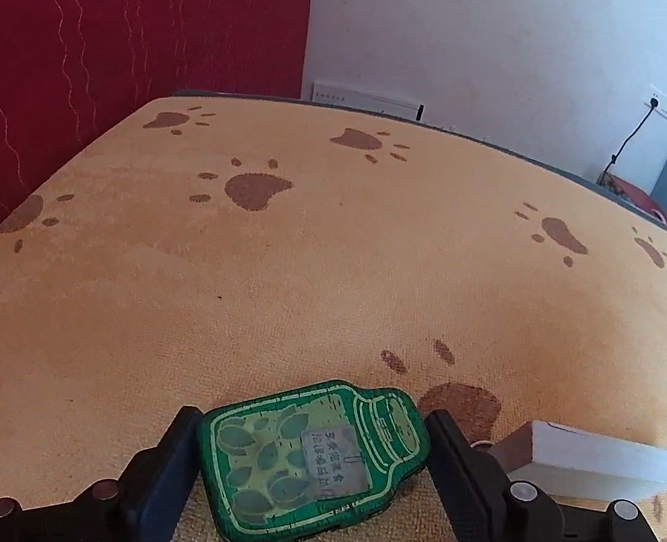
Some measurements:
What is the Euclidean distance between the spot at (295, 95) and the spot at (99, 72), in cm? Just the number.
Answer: 108.5
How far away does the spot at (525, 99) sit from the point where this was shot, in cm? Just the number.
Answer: 119.8
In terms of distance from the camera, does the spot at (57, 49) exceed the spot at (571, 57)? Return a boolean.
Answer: False
